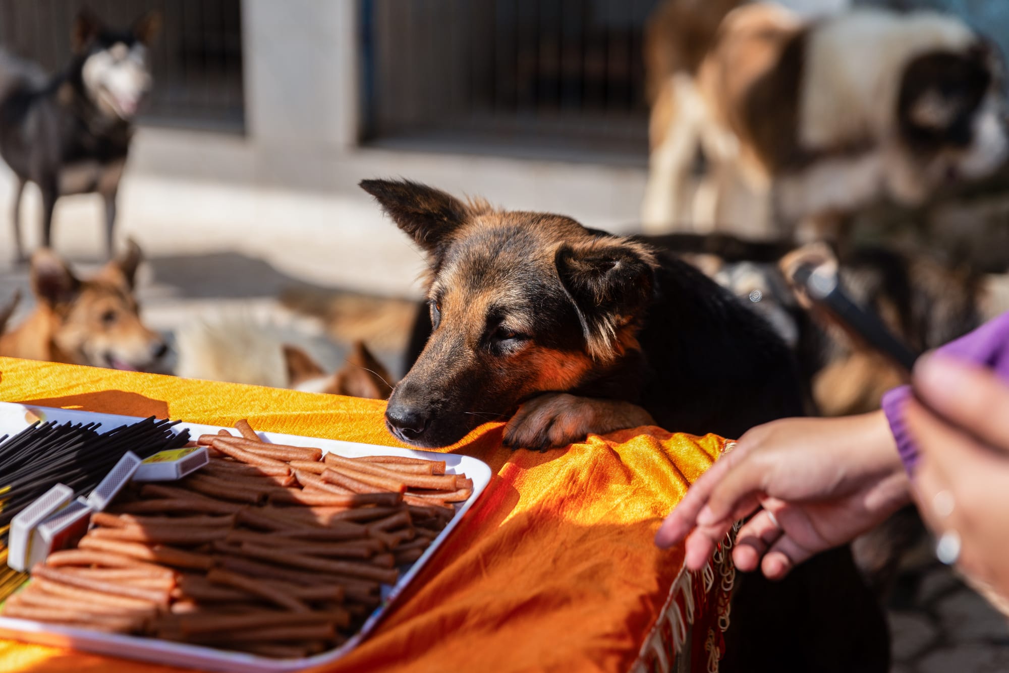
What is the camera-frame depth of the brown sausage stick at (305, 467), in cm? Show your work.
Edges: (288, 464), (326, 466)
True span across the line of sight ≈ 2.7 cm
Span in pixels = √((326 - 288)² + (466 - 464)²) = 38 px
Focal length ≈ 2480 px
Depth = focal length · true span / span in pixels = 2480 · 2.7 / 38 = 176.2 cm
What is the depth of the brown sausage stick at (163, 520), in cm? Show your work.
Edges: (92, 520), (234, 521)
True span across the line of sight ≈ 9.6 cm
Span in pixels = √((234 - 92)² + (521 - 520)²) = 142 px
Depth = focal length · true span / span in pixels = 2480 · 9.6 / 142 = 167.7 cm
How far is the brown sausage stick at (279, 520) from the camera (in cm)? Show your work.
Edges: (235, 514), (313, 526)
True span across the line of sight ≈ 5.4 cm
Span in pixels = √((313 - 235)² + (526 - 514)²) = 79 px
Depth = focal length · true span / span in pixels = 2480 · 5.4 / 79 = 169.5 cm
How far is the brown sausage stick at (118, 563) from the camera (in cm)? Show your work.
Edges: (46, 560), (173, 571)
True span across the line of sight ≈ 8.5 cm
Span in pixels = √((173 - 46)² + (571 - 560)²) = 127 px
Depth = focal length · true span / span in pixels = 2480 · 8.5 / 127 = 166.0 cm
